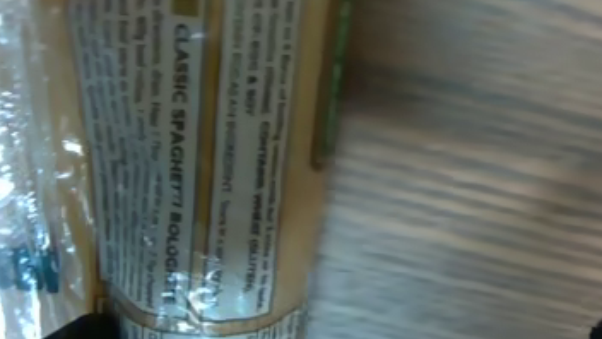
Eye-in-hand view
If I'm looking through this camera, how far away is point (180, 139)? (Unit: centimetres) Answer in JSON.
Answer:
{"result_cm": 8.5}
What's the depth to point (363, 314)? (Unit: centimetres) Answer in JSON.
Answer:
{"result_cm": 12.6}
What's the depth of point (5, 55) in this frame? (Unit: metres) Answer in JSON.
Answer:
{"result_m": 0.104}
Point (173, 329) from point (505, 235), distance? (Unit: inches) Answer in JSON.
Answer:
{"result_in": 2.7}
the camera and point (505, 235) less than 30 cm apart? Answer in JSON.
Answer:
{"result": true}
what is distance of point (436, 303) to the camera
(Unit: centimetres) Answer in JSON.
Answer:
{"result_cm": 12.3}
